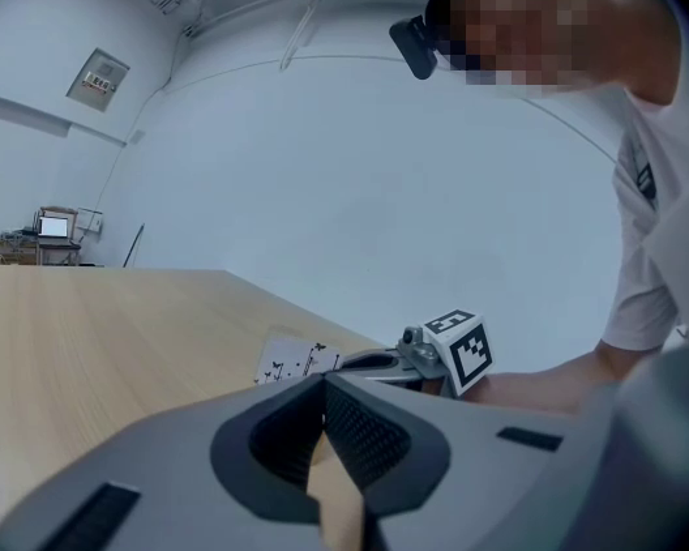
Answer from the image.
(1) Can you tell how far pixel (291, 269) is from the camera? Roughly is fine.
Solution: Maybe 0.81 metres.
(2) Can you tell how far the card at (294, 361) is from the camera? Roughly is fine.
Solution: Maybe 0.20 metres.
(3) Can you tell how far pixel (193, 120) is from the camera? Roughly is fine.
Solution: Maybe 0.88 metres.
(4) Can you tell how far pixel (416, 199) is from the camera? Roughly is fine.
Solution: Maybe 0.72 metres.
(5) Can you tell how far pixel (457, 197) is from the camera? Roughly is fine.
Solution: Maybe 0.70 metres.
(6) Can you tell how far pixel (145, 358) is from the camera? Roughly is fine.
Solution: Maybe 0.20 metres.
